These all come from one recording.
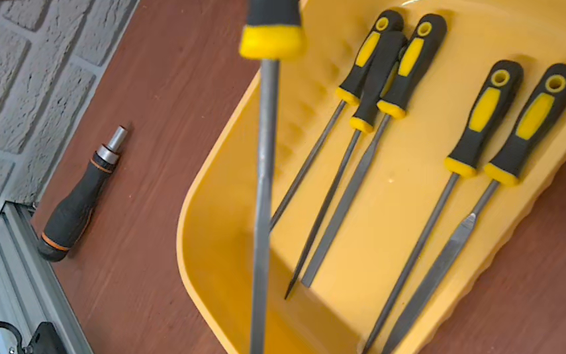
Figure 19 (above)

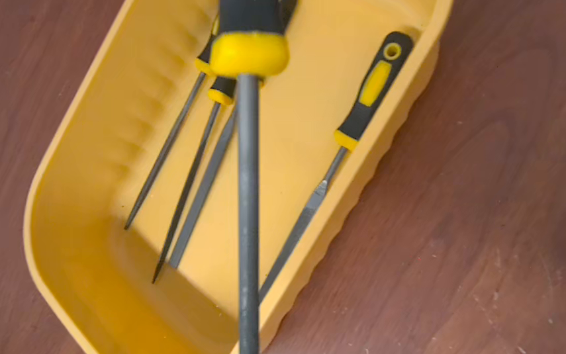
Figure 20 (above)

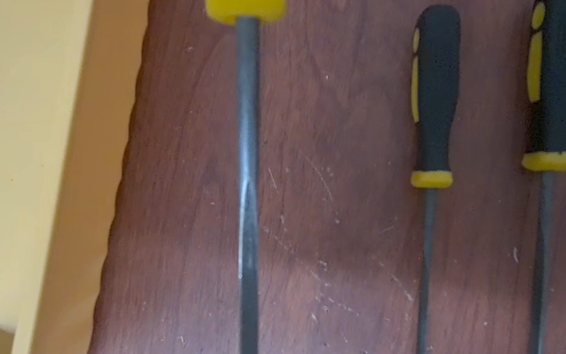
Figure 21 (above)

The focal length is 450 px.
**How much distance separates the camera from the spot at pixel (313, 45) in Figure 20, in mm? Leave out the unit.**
266

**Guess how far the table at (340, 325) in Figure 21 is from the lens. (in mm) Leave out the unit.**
179

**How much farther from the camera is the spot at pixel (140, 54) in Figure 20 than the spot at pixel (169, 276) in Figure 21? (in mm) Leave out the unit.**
80

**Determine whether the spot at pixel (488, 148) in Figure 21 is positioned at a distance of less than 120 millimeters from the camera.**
No.

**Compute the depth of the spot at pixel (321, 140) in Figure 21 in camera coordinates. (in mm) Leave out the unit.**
185

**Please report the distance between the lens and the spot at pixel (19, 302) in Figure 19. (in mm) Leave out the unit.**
501

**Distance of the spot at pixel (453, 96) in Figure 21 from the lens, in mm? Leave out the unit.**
167

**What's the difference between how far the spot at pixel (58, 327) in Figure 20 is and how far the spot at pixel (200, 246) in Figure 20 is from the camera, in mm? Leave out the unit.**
41

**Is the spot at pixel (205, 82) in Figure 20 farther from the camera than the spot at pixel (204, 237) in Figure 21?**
Yes.

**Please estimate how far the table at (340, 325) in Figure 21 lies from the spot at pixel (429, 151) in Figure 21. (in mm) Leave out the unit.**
72

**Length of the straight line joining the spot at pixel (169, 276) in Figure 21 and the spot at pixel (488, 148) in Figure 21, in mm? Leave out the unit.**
138

